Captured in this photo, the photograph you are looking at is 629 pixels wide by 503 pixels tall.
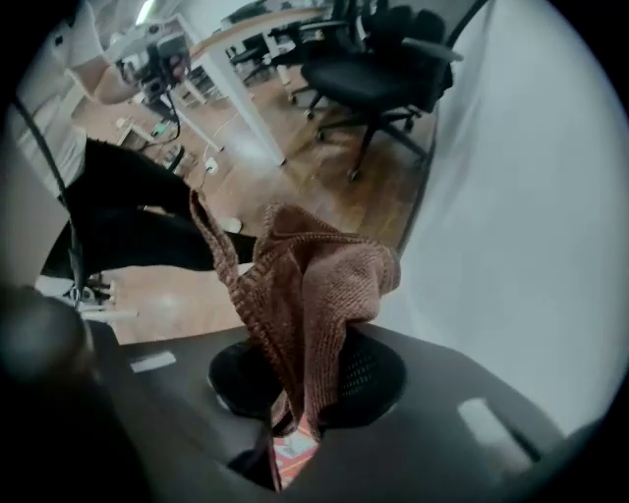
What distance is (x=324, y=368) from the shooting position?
7.2cm

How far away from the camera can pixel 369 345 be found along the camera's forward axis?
65 mm
